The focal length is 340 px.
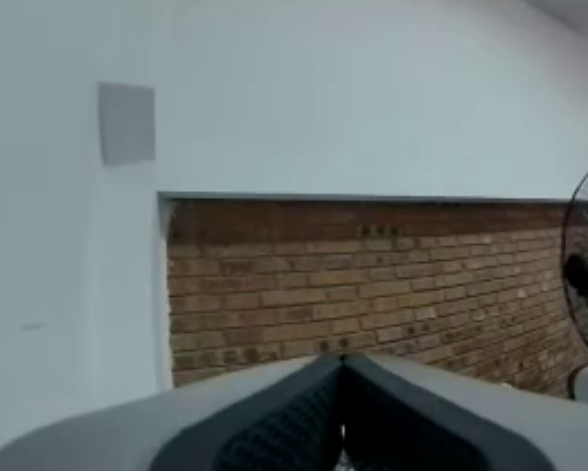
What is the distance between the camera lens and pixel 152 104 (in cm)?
83.3

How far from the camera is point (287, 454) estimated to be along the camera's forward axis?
8.5 centimetres

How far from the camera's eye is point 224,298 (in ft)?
3.731

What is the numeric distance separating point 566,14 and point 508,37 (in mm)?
1268

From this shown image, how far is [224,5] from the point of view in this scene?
114.6cm

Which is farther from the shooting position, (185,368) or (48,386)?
(185,368)

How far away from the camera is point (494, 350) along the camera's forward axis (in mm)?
1400

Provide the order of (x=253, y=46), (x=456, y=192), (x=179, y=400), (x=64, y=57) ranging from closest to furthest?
1. (x=179, y=400)
2. (x=64, y=57)
3. (x=253, y=46)
4. (x=456, y=192)

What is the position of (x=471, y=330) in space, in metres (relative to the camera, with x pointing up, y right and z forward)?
(-0.444, 0.781, 1.384)

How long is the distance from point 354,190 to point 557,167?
1390mm

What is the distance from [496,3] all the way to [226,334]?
2615 millimetres

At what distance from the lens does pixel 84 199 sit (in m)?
0.779

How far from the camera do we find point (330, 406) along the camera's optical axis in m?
0.102

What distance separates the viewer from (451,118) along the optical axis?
138.6cm

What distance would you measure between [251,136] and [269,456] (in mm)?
1093

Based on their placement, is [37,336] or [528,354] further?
[528,354]

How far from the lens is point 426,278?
1.367 meters

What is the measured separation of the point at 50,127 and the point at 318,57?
3.331 feet

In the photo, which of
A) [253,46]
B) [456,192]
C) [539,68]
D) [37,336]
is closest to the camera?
[37,336]

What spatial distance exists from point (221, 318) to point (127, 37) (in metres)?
0.907

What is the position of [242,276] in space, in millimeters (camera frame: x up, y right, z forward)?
(-140, -177, 1169)

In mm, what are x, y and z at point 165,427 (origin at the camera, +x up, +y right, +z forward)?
(-44, -30, 73)

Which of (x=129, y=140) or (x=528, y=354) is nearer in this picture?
(x=129, y=140)
